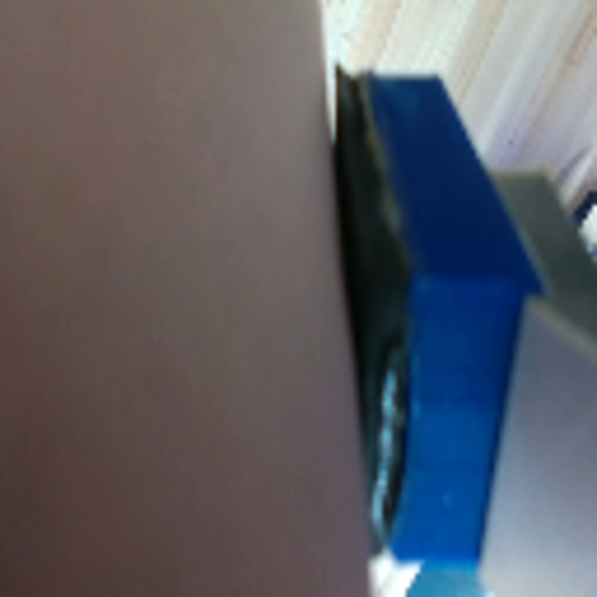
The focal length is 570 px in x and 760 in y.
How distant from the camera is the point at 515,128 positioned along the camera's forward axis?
60.5 centimetres

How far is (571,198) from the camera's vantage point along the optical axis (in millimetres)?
641

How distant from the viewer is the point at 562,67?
57.8 cm

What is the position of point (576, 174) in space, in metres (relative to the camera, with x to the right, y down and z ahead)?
(0.298, -0.099, 0.627)

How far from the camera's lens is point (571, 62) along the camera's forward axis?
575mm

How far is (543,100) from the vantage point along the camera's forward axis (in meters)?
0.593

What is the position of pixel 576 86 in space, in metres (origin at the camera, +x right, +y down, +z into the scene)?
(0.279, -0.159, 0.586)

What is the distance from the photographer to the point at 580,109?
1.957 feet

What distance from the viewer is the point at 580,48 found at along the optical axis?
0.569m

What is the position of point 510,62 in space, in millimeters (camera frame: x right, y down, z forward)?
(210, -175, 579)

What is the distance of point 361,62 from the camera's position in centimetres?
58.4

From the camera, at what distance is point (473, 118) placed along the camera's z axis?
60.1 centimetres
